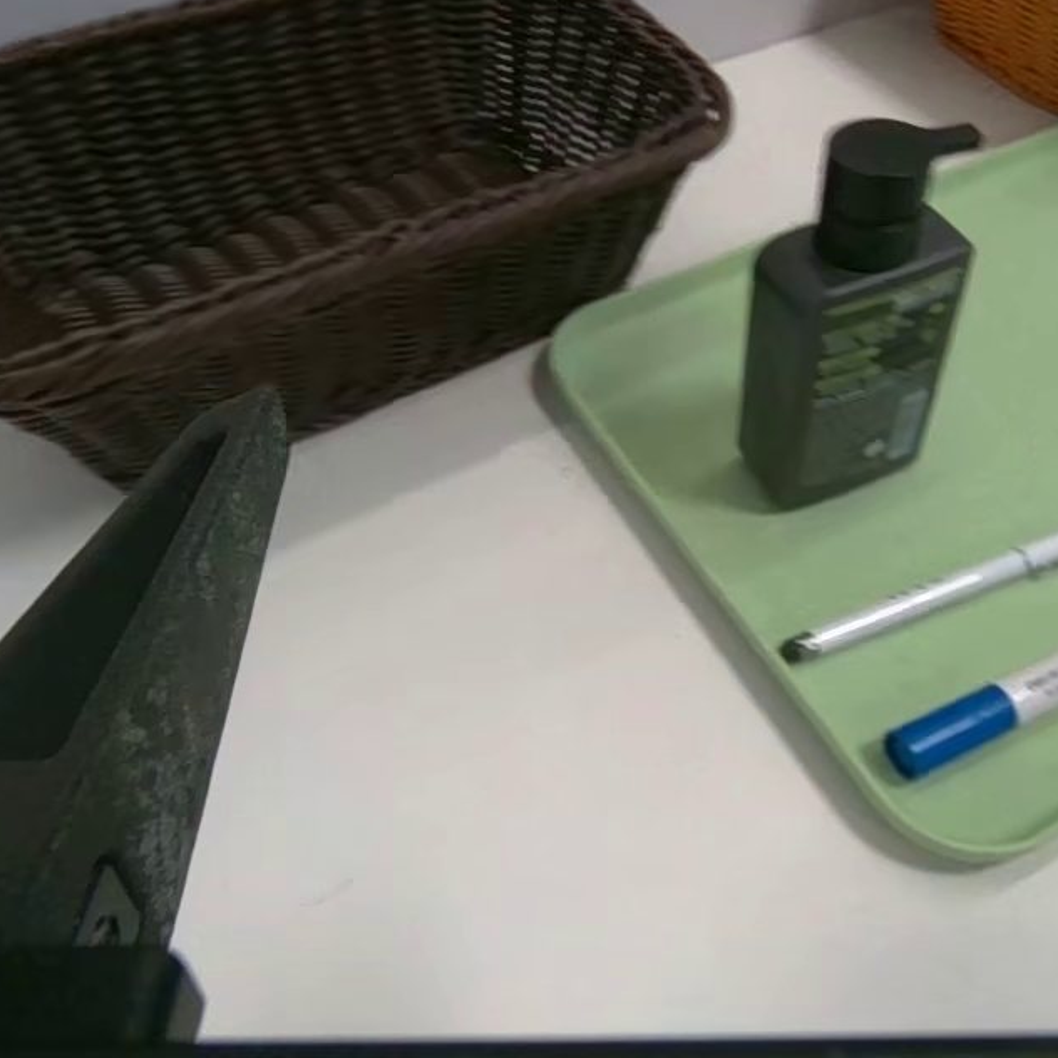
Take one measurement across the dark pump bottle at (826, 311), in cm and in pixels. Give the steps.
Physical span ≈ 6.8 cm
Opposite edges: (752, 303), (954, 325)
Span in pixels = √((954 − 752)² + (325 − 303)²) = 203 px
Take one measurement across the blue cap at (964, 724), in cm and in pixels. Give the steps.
Physical span ≈ 4.1 cm
Opposite edges: (891, 761), (1011, 701)
Span in pixels = √((1011 − 891)² + (761 − 701)²) = 134 px
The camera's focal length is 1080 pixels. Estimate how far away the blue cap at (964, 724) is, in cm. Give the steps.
Distance = focal length × physical span / span in pixels = 1080 × 4.1 / 134 = 33.0 cm
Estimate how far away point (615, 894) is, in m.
0.305
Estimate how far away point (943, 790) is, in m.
0.319
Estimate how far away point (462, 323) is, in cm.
41.4
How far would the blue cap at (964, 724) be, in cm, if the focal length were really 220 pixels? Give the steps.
Distance = focal length × physical span / span in pixels = 220 × 4.1 / 134 = 6.7 cm
